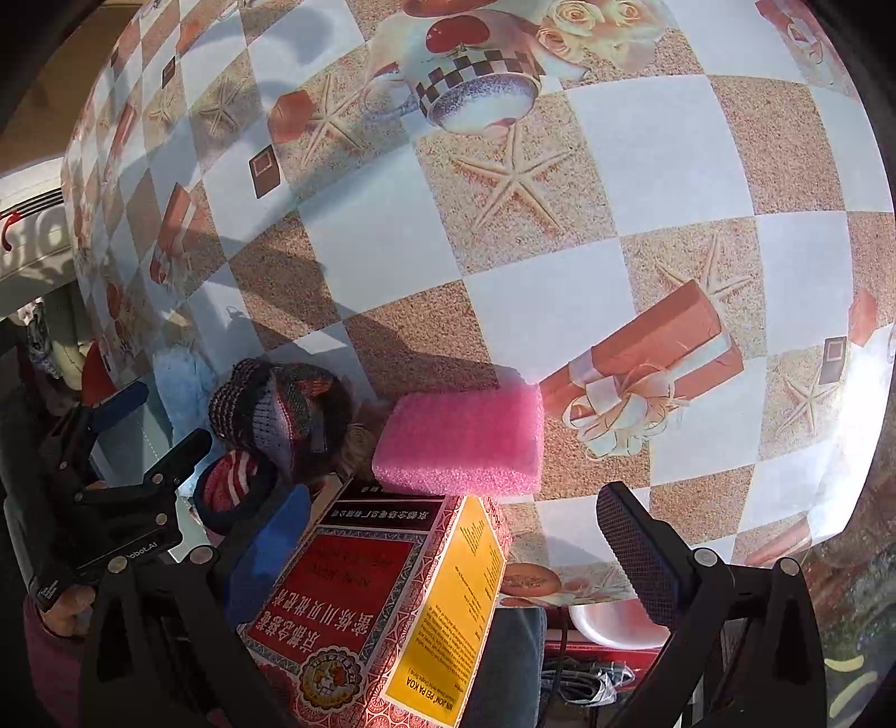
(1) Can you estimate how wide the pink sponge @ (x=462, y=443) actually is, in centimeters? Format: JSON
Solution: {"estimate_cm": 4.6}
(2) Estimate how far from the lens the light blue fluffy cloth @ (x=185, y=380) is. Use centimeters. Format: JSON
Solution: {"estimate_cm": 18.7}
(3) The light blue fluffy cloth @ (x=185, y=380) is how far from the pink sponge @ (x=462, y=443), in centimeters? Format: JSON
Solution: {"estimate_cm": 19.8}
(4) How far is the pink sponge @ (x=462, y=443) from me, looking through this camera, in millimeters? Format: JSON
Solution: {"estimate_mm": 136}
